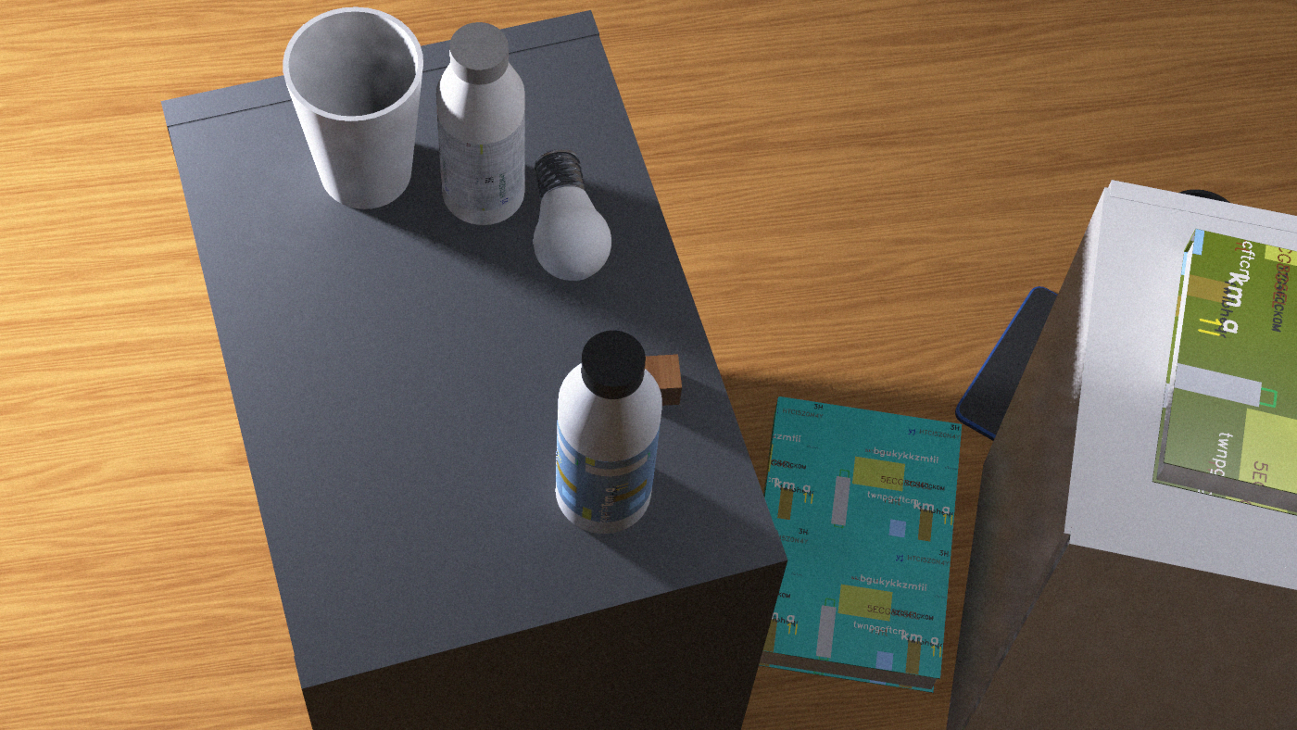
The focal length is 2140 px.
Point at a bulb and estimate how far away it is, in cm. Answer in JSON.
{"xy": [568, 220], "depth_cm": 115.8}
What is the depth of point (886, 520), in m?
1.59
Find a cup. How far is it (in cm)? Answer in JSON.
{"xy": [357, 82], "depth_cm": 118.8}
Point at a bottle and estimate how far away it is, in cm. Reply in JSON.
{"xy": [607, 435], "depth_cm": 102.4}
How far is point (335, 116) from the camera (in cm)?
111.0
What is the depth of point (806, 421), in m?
1.62
